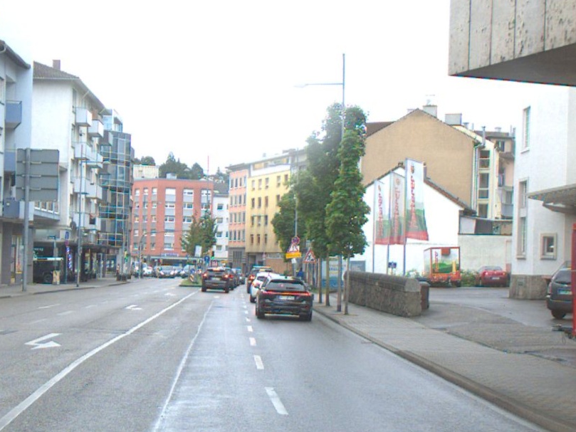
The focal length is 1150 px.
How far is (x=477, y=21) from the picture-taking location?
725 inches

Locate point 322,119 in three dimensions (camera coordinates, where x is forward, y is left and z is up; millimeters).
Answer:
(51222, -1486, 4011)

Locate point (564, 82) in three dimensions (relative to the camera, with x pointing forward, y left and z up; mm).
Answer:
(19598, -4491, 2070)

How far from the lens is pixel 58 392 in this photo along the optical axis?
13994 millimetres

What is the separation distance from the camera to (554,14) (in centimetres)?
1667

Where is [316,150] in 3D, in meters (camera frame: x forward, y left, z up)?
(51.43, -1.21, 2.75)

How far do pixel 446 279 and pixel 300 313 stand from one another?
43.9m

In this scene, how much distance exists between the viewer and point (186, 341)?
84.3 ft

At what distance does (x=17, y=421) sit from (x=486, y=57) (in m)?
9.91

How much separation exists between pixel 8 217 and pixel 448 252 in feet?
102

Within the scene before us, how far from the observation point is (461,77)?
62.6 ft

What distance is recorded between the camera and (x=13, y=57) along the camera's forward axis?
217ft

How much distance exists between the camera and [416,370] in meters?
20.6

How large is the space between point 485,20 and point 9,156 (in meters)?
53.0

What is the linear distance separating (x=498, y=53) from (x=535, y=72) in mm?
1023

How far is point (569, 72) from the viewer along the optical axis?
61.2 ft

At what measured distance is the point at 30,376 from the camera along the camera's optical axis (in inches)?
620

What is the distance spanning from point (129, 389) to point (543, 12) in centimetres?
771
